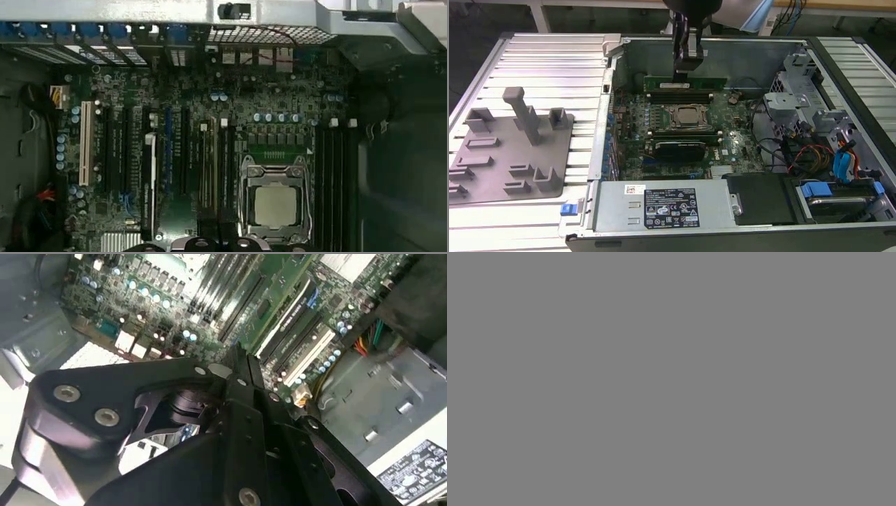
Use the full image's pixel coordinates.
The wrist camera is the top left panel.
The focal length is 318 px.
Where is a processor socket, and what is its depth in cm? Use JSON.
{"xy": [276, 204], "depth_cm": 32.9}
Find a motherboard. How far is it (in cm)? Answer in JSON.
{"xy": [182, 145], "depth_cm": 32.6}
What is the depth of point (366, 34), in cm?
20.9
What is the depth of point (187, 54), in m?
0.263
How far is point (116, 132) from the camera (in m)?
0.334
